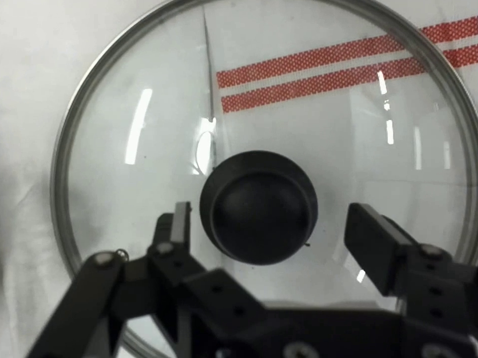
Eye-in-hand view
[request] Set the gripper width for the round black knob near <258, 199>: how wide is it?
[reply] Approximately 5.7 centimeters
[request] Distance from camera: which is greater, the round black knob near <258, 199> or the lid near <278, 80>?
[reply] The lid
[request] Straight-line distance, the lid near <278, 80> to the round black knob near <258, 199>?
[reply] Approximately 8.1 centimeters
